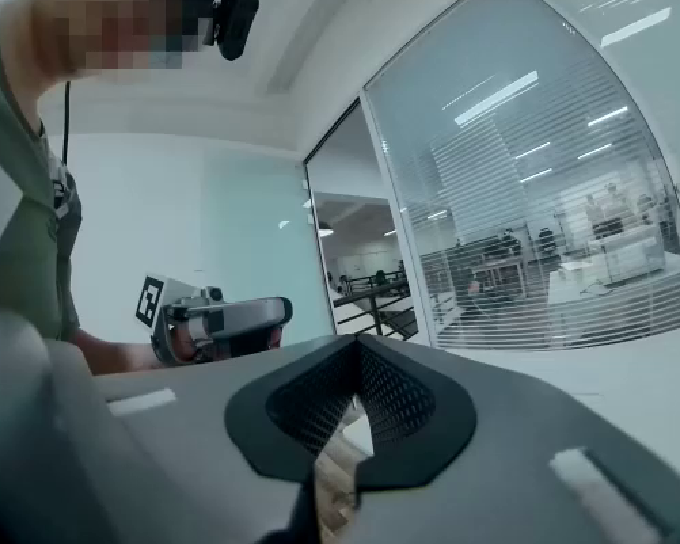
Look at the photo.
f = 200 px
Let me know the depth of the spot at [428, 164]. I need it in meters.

About 0.775 meters

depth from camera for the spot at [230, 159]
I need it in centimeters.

About 140.8 centimeters

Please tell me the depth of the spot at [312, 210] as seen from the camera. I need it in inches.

About 66.8 inches

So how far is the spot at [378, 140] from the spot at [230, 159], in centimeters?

About 120.8 centimeters

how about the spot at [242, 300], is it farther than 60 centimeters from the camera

Yes

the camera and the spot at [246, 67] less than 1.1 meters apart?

No

